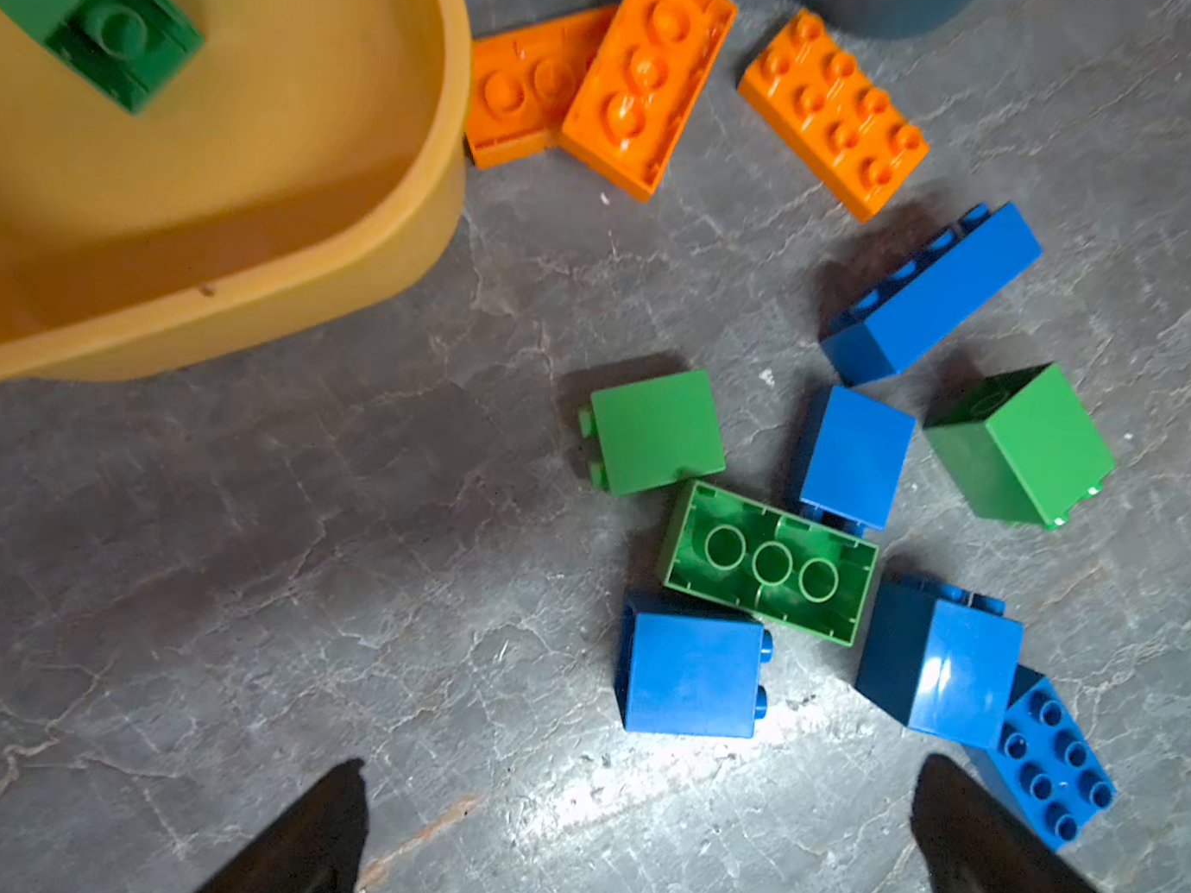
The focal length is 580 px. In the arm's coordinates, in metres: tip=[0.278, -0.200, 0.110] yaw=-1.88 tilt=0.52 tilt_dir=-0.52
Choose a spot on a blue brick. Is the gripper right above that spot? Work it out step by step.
Blue brick: pixel (984, 249)
Going straight down, the gripper lands at: (597, 636)
Gap right in the picture ≈ 0.120 m
Gap up in the picture ≈ 0.116 m
Picture right, in the arm's axes = (cos(yaw), sin(yaw)) = (cos(-1.88), sin(-1.88)) = (-0.304, -0.953)
Picture up, in the arm's axes = (-sin(yaw), cos(yaw)) = (0.953, -0.304)
Move = gap right · picture right + gap up · picture up = 0.120 · (-0.304, -0.953) + 0.116 · (0.953, -0.304) = (0.074, -0.150) m
Target = tip + move = (0.278, -0.200) + (0.074, -0.150) = (0.352, -0.350) m
Length of the move = √(0.074² + (-0.150)²) = 0.167 m
Lined up (within 0.02 m)? 0.167 ≥ 0.02, so no
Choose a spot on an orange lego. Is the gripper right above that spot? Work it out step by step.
Orange lego: pixel (805, 87)
Going straight down, the gripper lands at: (597, 636)
Gap right in the picture ≈ 0.070 m
Gap up in the picture ≈ 0.174 m
Picture right, in the arm's axes = (cos(yaw), sin(yaw)) = (cos(-1.88), sin(-1.88)) = (-0.304, -0.953)
Picture up, in the arm's axes = (-sin(yaw), cos(yaw)) = (0.953, -0.304)
Move = gap right · picture right + gap up · picture up = 0.070 · (-0.304, -0.953) + 0.174 · (0.953, -0.304) = (0.145, -0.120) m
Target = tip + move = (0.278, -0.200) + (0.145, -0.120) = (0.423, -0.320) m
Length of the move = √(0.145² + (-0.120)²) = 0.188 m
Lined up (within 0.02 m)? 0.188 ≥ 0.02, so no
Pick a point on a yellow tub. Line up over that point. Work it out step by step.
Yellow tub: pixel (46, 235)
Going straight down, the gripper lands at: (597, 636)
Gap right in the picture ≈ -0.163 m
Gap up in the picture ≈ 0.117 m
Picture right, in the arm's axes = (cos(yaw), sin(yaw)) = (cos(-1.88), sin(-1.88)) = (-0.304, -0.953)
Picture up, in the arm's axes = (-sin(yaw), cos(yaw)) = (0.953, -0.304)
Move = gap right · picture right + gap up · picture up = -0.163 · (-0.304, -0.953) + 0.117 · (0.953, -0.304) = (0.161, 0.120) m
Target = tip + move = (0.278, -0.200) + (0.161, 0.120) = (0.439, -0.080) m
Length of the move = √(0.161² + 0.120²) = 0.201 m
Lined up to begin with (within 0.02 m)? 0.201 ≥ 0.02, so no
